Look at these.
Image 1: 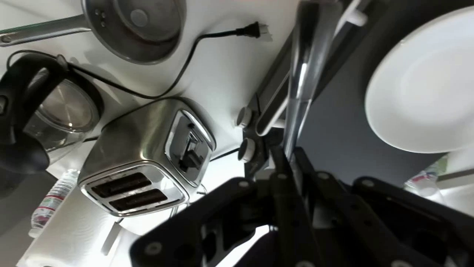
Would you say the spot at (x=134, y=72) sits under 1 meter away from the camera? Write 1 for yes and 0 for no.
1
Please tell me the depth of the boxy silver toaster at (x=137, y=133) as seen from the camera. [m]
0.546 meters
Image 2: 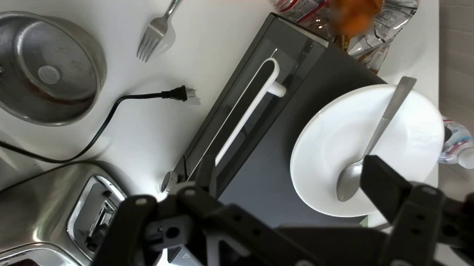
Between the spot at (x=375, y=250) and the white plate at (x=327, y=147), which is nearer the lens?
the spot at (x=375, y=250)
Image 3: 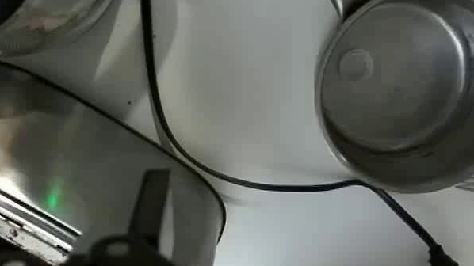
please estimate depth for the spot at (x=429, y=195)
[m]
0.535 meters
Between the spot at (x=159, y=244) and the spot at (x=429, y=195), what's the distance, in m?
0.449 meters
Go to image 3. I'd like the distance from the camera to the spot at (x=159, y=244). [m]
0.130 meters
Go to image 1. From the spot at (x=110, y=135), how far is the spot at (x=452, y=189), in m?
0.801 meters
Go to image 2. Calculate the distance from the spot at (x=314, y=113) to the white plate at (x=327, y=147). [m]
0.043 meters
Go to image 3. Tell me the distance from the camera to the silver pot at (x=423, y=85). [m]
0.504 meters
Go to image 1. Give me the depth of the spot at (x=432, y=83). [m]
0.299 meters
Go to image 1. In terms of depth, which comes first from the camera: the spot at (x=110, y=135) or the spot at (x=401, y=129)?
the spot at (x=401, y=129)
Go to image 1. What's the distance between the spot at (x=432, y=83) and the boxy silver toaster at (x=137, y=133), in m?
0.489 meters
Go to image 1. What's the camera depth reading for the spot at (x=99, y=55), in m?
0.560 meters
